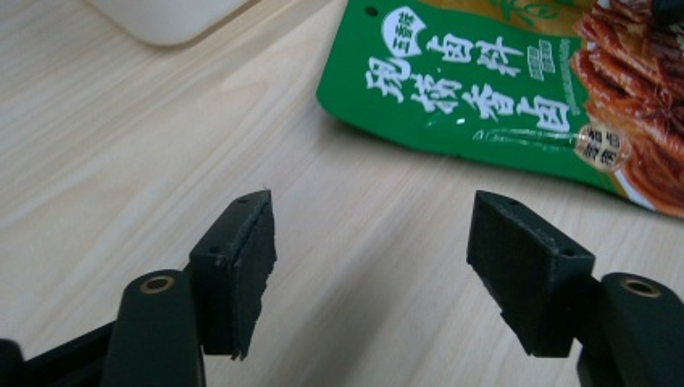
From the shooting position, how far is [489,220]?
0.091 metres

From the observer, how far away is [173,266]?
136mm

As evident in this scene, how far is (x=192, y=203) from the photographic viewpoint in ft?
0.485

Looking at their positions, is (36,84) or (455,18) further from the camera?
(455,18)

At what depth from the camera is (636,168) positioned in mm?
160

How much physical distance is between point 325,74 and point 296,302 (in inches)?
3.98

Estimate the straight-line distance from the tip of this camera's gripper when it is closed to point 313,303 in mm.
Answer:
47

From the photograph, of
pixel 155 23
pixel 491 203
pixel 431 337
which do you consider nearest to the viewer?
pixel 491 203

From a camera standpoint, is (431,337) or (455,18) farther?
(455,18)

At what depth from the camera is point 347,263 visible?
142 mm

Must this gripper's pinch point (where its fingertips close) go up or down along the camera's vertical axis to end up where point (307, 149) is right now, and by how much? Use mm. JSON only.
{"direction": "up", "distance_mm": 27}

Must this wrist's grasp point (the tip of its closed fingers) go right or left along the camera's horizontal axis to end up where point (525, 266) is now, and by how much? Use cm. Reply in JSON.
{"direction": "right", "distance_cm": 3.0}

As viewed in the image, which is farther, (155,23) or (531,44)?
(531,44)

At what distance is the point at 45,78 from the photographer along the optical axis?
16.9cm

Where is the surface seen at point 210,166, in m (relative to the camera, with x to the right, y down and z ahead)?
(-0.058, -0.012, 0.156)

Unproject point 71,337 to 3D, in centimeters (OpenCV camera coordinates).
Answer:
(-9.5, 5.2, 12.3)

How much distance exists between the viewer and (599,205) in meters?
0.162

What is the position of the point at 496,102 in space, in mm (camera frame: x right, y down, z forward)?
(76, -44, 169)

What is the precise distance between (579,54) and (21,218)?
0.920ft

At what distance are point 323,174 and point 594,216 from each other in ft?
0.413

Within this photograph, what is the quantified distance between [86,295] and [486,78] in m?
0.201

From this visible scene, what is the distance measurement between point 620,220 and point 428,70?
11.5cm

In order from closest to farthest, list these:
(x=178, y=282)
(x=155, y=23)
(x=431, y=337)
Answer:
(x=178, y=282), (x=431, y=337), (x=155, y=23)

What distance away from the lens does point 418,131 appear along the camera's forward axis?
6.28 inches

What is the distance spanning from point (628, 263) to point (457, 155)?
0.284 ft

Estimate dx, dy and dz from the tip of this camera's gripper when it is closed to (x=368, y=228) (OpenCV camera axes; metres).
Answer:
(0.001, 0.008, 0.037)

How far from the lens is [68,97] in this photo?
0.166m
